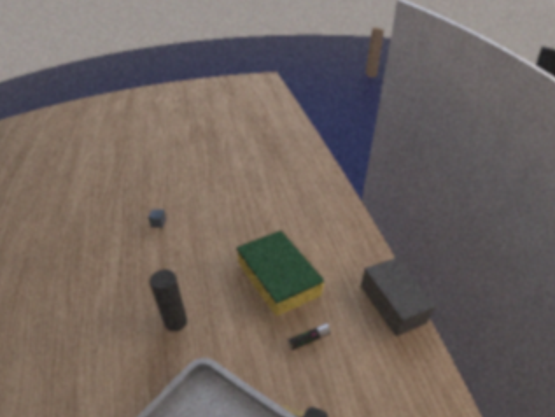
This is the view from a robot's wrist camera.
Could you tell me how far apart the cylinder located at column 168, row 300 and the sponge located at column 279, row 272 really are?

141 millimeters

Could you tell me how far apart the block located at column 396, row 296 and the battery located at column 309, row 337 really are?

115 millimeters

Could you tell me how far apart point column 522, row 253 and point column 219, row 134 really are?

670 millimeters

